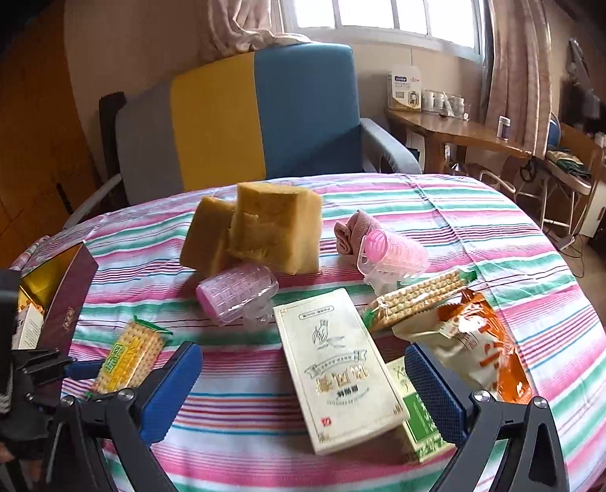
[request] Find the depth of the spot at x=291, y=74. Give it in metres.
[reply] ~0.74 m
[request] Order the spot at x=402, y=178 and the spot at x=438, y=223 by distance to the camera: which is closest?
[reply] The spot at x=438, y=223
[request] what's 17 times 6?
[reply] 102
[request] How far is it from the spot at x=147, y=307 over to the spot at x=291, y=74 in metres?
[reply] ~0.88 m
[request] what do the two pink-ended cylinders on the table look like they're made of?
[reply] They look like clear, textured plastic with pink ends.
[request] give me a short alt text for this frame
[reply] Two gripper arms with blue pads reach over a striped tablecloth holding boxes, packaged snacks and sponge-like blocks.
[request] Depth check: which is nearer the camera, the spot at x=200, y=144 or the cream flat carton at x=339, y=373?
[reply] The cream flat carton at x=339, y=373
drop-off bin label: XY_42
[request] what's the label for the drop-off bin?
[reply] XY_42
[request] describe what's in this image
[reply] A table with a striped cloth holds a cream box, snack packets, pink-ended plastic cylinders and yellowish-brown blocks, with two black and blue grippers in front and a grey, yellow and blue chair behind.
